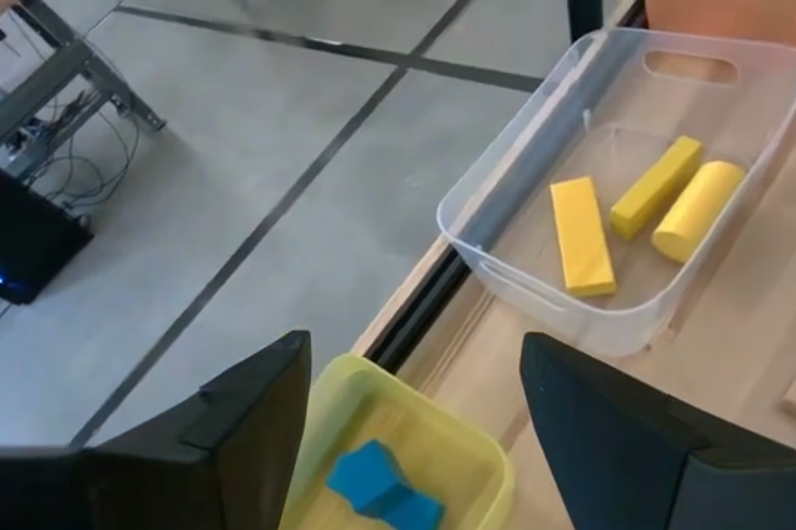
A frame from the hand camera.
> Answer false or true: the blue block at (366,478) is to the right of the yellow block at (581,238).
false
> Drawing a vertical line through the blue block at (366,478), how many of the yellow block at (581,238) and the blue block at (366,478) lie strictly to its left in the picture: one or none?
none
